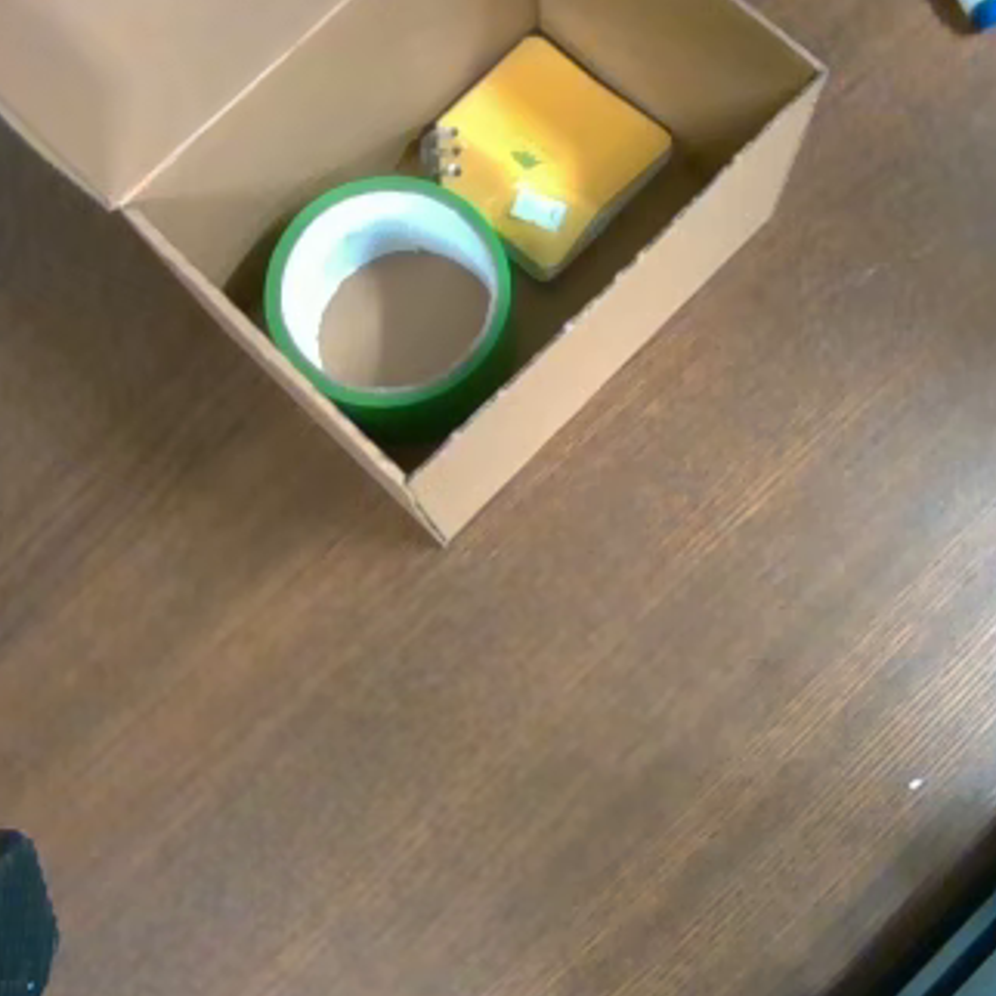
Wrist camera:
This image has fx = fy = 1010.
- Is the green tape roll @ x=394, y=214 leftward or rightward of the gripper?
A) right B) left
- B
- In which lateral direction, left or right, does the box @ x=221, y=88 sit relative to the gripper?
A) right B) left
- B
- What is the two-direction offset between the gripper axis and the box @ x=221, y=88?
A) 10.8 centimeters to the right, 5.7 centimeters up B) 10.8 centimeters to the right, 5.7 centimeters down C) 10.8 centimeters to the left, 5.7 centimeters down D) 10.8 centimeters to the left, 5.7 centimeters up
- D
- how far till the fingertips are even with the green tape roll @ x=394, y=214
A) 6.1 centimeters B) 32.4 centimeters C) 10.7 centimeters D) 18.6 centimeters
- B
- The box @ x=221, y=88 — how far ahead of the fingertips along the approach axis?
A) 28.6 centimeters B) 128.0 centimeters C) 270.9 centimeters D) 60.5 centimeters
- A
